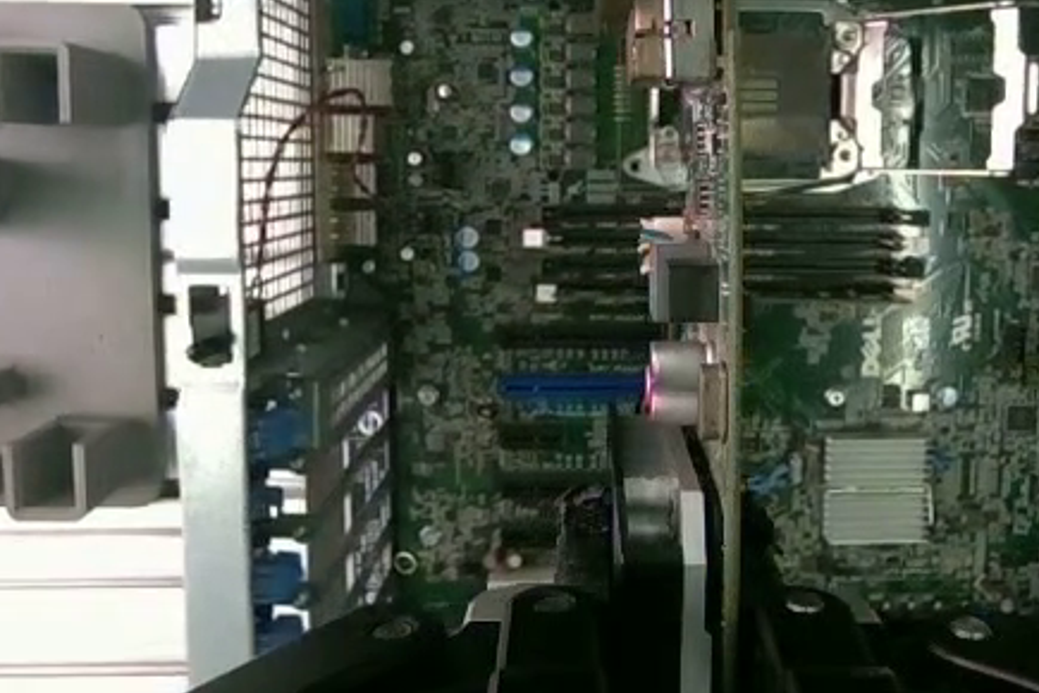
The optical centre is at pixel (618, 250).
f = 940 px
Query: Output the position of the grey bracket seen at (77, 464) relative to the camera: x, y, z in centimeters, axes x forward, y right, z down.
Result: (35.2, -20.4, 8.1)
